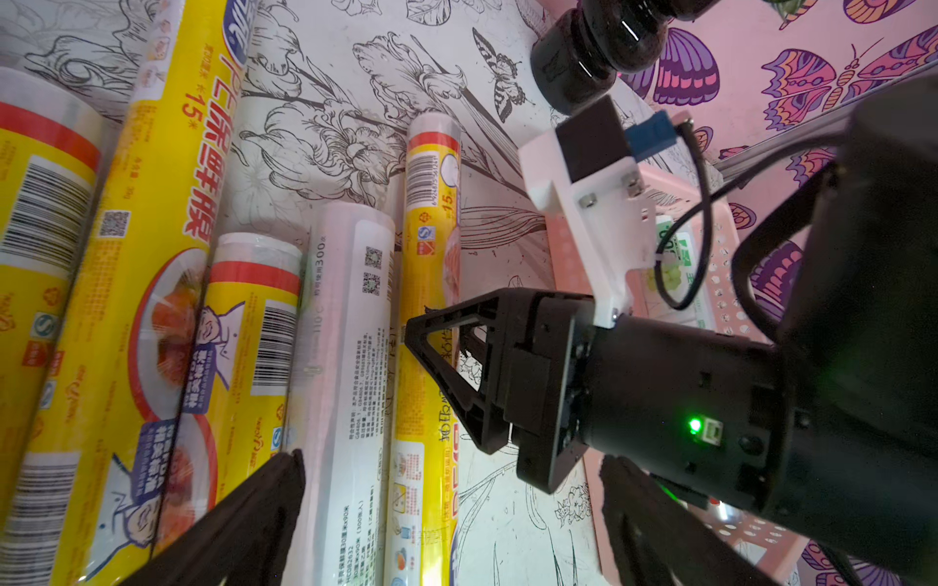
the silvery-white roll at <344, 329> sideways distance from gripper: 5.2cm to the left
the silvery-white roll at <344, 329> distance to camera: 15.8cm
